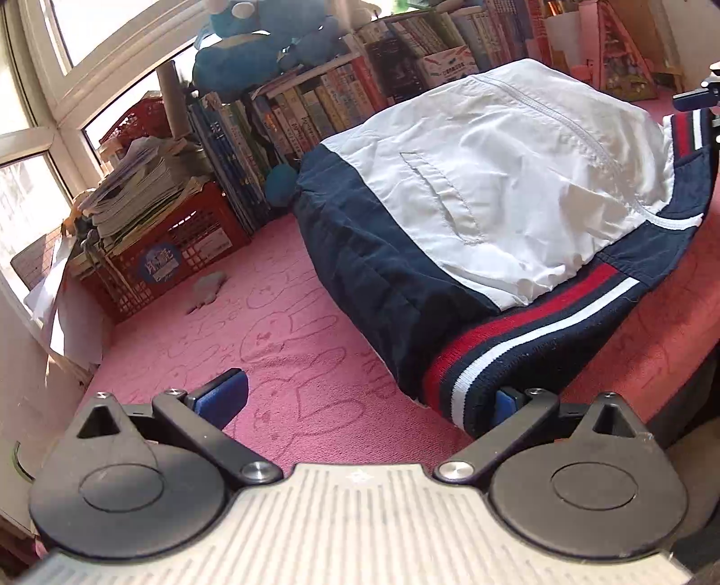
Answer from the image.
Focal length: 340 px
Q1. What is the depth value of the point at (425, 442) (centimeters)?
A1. 16.2cm

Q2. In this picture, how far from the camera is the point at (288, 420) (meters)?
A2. 0.211m

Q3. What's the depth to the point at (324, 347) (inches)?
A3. 10.2in

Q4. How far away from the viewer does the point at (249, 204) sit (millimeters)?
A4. 591mm

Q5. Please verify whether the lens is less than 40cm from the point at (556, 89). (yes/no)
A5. yes

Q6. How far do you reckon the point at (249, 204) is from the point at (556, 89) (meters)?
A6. 0.529m

